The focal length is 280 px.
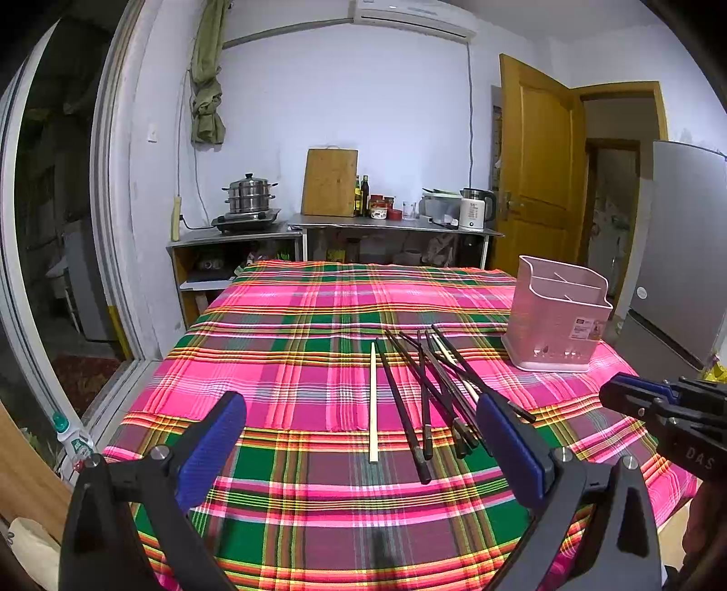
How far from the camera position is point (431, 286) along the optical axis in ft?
2.00

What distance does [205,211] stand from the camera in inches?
61.90

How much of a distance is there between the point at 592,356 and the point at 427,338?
0.898ft

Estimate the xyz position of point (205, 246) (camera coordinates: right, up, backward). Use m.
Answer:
(-0.886, 0.383, -1.411)

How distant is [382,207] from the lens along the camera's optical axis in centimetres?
165.4

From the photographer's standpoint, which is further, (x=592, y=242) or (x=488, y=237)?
(x=592, y=242)

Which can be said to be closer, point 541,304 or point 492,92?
point 541,304

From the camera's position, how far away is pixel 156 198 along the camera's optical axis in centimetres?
100.8

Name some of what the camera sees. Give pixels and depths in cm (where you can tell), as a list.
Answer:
- plaid tablecloth (296, 345): 38.2 cm
- wooden door (536, 168): 135.3 cm
- counter (390, 225): 136.9 cm
- pink utensil basket (556, 318): 30.0 cm
- sliding glass door (54, 227)

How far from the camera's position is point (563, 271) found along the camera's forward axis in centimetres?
35.5

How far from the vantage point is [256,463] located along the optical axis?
0.677ft

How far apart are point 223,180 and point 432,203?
1.35m

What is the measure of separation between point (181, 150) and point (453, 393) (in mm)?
1670

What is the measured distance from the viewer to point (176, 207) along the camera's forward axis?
1.16m

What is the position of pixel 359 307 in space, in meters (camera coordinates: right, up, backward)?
(0.001, 0.009, -0.495)

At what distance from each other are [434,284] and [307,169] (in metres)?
1.34

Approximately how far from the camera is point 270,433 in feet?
0.79

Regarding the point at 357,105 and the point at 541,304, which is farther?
the point at 357,105
